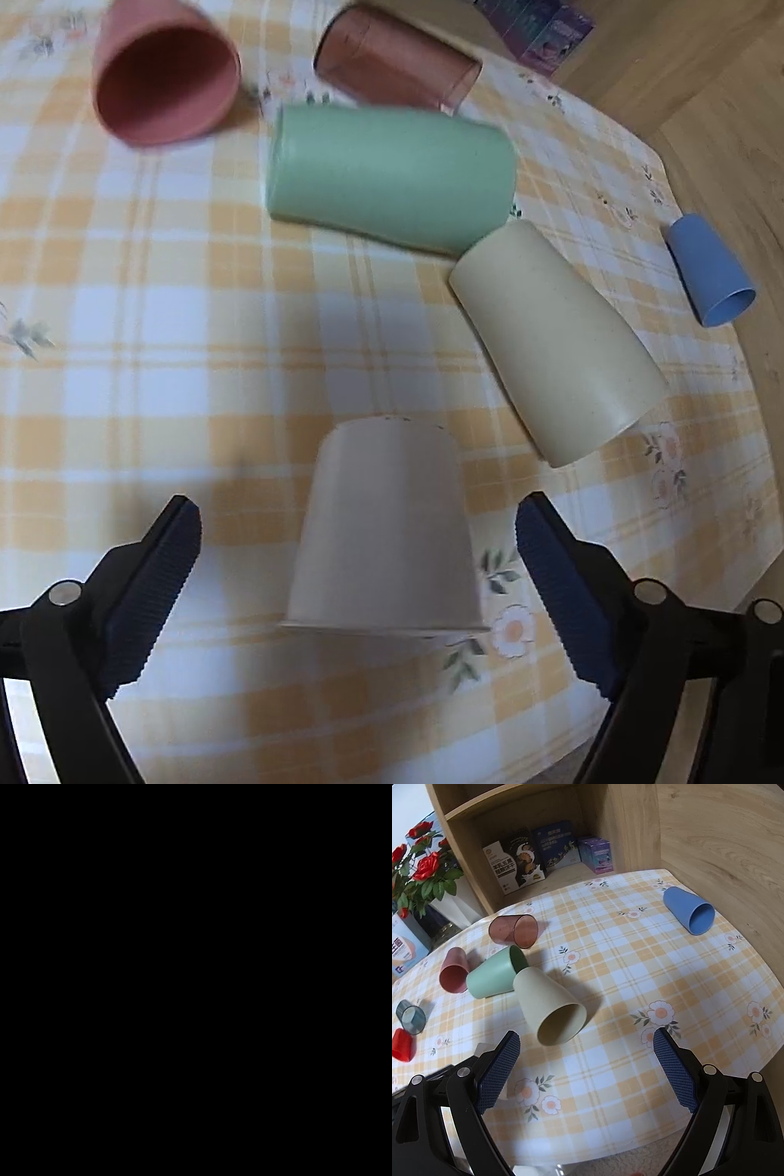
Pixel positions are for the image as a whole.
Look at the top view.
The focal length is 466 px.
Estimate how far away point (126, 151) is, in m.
0.195
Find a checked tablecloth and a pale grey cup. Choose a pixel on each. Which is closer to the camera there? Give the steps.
Checked tablecloth: pixel (178, 354), depth: about 17.2 cm
Pale grey cup: pixel (386, 528), depth: about 12.2 cm
Comparison: 12.2 < 17.2
Answer: pale grey cup
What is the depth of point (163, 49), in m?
0.203
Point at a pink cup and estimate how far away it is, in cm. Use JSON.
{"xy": [163, 79], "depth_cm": 20.9}
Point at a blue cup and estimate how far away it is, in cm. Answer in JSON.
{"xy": [711, 271], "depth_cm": 34.5}
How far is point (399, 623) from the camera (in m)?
0.105
